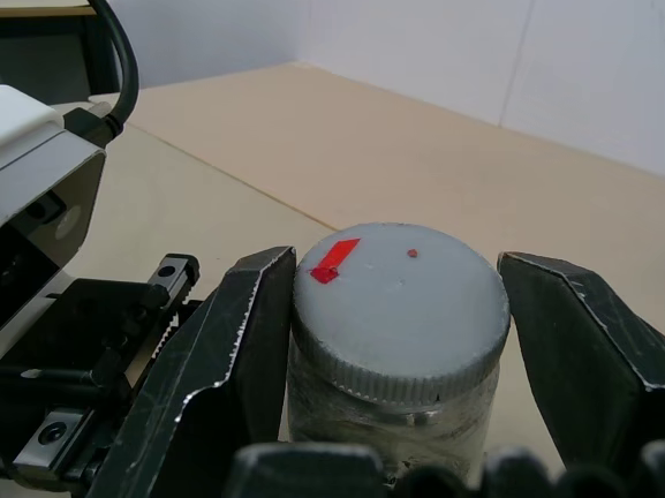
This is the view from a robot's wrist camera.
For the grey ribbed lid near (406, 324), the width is 41 mm.
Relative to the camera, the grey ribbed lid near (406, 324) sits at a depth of 83 mm.
